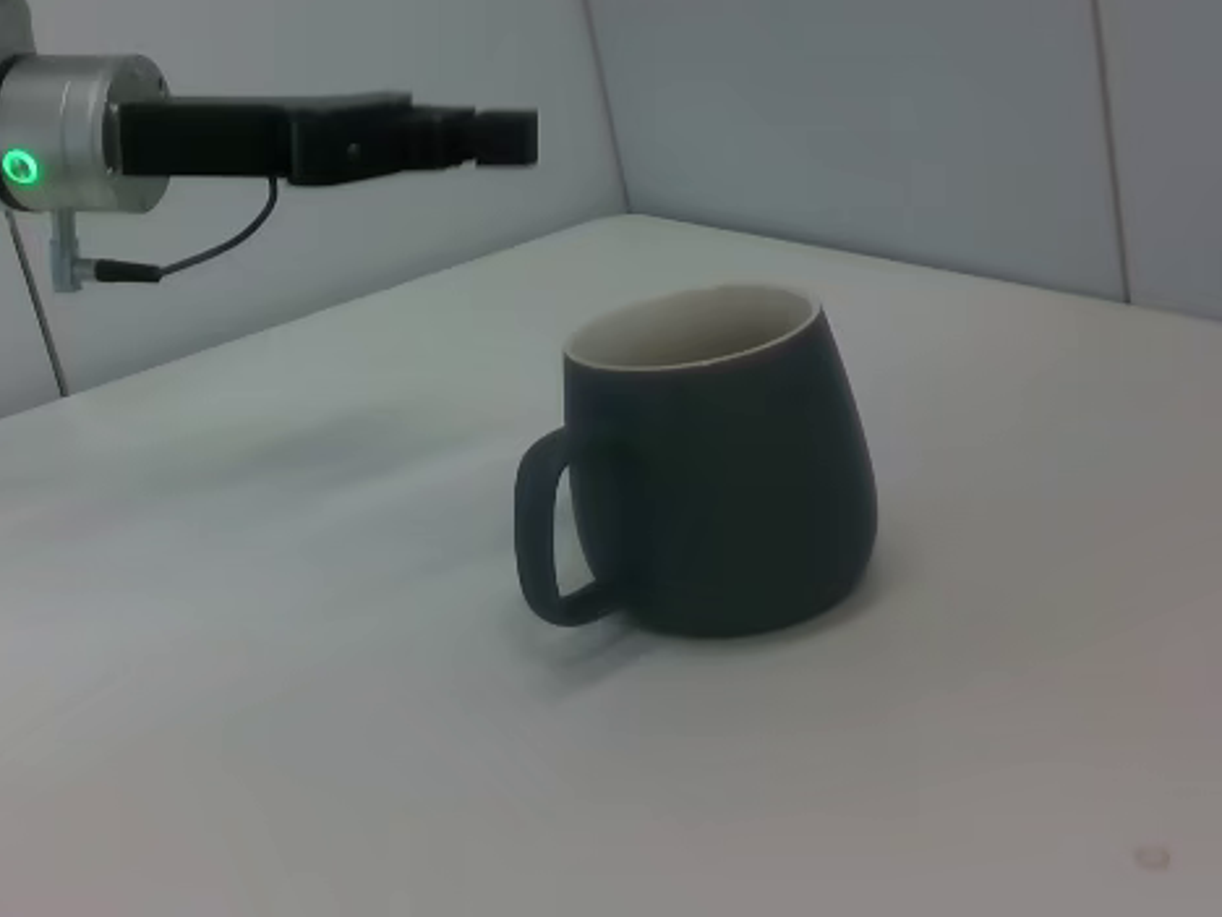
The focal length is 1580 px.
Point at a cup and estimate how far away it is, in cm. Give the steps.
Position in the image: (711, 440)
Edges: (523, 461), (868, 461)
Apparent span = 868 - 523 = 345 px
Real span ≈ 10.4 cm
Distance = focal length × real span / apparent span = 1580 × 10.4 / 345 = 47.6 cm
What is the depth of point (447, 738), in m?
0.45
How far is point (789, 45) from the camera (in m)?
0.81
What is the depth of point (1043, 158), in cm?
67.8
